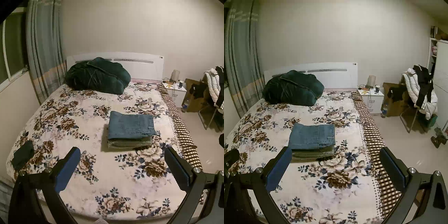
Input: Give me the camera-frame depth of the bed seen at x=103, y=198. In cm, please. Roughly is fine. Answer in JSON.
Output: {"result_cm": 50}
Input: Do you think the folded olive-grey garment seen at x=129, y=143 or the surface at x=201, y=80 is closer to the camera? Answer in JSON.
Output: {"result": "folded olive-grey garment seen at x=129, y=143"}
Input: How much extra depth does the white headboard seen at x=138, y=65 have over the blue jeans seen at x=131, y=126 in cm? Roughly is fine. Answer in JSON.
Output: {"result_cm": 112}
